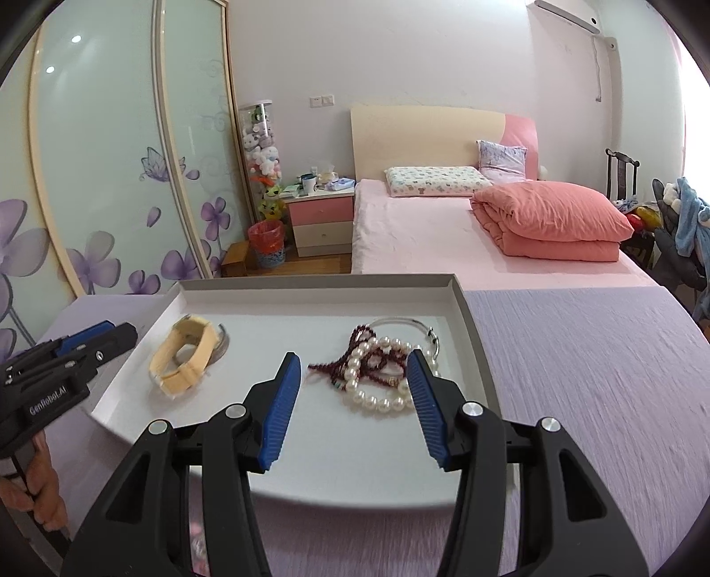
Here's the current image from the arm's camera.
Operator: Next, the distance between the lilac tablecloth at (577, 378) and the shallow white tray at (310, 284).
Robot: 27.5cm.
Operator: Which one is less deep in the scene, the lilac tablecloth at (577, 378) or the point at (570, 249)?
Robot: The lilac tablecloth at (577, 378).
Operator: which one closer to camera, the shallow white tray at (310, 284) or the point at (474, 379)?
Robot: The point at (474, 379).
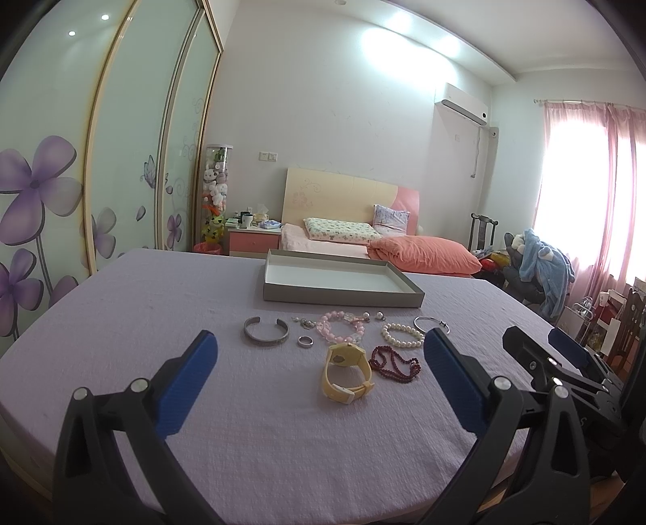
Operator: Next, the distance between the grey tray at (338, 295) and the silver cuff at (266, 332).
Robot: 15.7cm.
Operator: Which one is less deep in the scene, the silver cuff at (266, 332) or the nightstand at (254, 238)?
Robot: The silver cuff.
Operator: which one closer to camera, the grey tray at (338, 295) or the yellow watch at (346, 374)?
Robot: The yellow watch.
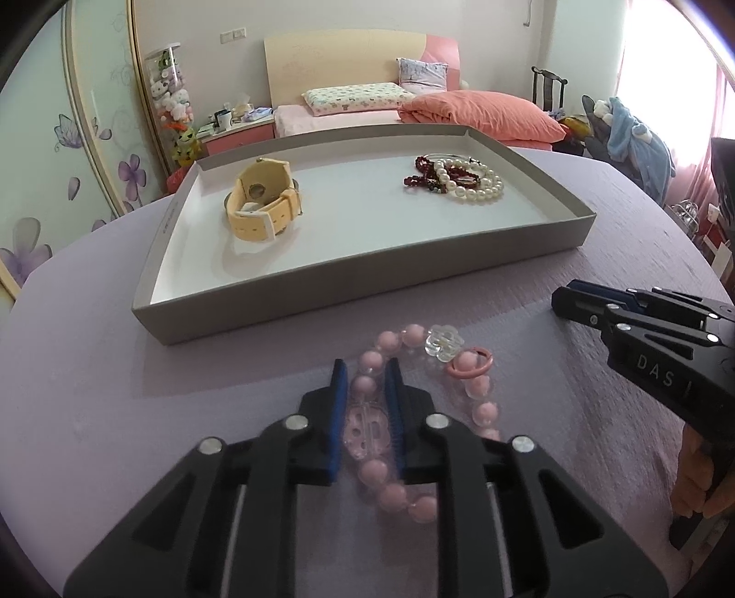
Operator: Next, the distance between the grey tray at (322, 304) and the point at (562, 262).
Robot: 17.9cm.
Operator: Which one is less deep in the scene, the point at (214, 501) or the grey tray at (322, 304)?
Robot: The point at (214, 501).
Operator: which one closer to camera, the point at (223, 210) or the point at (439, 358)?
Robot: The point at (439, 358).
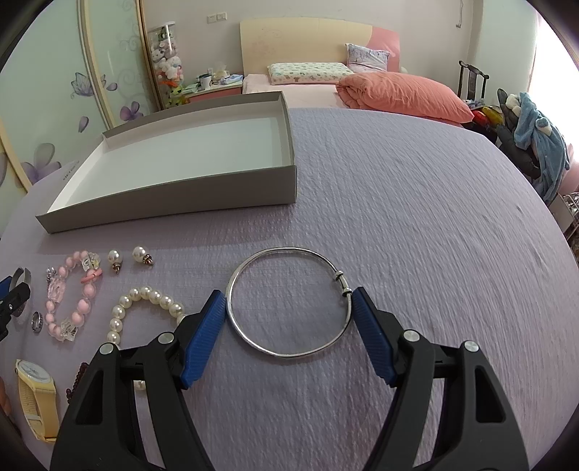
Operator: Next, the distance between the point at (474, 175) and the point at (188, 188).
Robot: 32.2cm.
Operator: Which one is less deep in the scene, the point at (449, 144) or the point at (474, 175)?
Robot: The point at (474, 175).
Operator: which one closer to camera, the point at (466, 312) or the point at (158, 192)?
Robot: The point at (466, 312).
